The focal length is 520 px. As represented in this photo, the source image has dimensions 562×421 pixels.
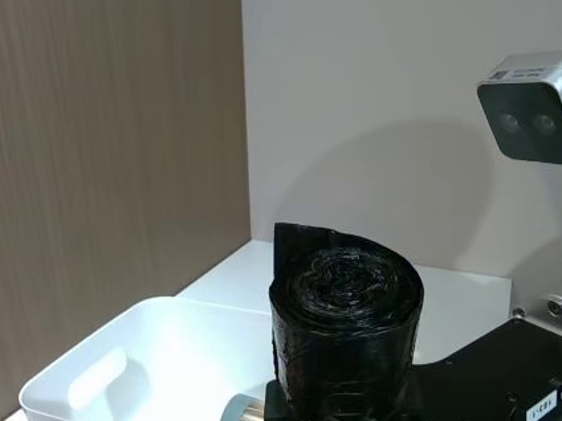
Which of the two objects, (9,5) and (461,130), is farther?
(461,130)

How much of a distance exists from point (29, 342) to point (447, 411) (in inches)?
20.60

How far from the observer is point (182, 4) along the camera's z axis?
0.76 metres

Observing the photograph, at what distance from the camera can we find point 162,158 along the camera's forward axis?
0.76 meters

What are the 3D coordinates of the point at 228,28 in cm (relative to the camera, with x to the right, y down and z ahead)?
(-8.5, -29.9, 87.3)

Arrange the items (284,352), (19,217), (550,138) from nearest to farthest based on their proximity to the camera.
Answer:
(284,352) < (550,138) < (19,217)

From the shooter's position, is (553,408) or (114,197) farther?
(114,197)

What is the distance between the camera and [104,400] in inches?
20.61

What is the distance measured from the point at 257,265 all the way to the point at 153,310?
1.187ft

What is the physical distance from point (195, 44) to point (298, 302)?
713 mm

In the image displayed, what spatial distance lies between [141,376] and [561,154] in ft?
1.60

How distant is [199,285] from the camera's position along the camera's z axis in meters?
0.86

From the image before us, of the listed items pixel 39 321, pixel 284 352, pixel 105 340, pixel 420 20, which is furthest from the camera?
pixel 420 20

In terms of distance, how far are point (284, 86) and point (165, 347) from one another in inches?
19.84

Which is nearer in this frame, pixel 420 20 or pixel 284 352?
pixel 284 352

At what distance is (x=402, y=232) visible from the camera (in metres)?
0.89

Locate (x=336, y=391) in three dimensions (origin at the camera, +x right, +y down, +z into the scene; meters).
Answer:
(0.017, 0.055, 0.156)

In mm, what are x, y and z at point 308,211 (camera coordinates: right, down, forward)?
(51, 2, 955)

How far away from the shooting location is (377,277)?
159 millimetres

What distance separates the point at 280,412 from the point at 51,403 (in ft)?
1.20

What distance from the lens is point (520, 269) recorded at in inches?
32.20

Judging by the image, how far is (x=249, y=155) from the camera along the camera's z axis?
976 millimetres

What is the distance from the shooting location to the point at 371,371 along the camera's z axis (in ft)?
0.50
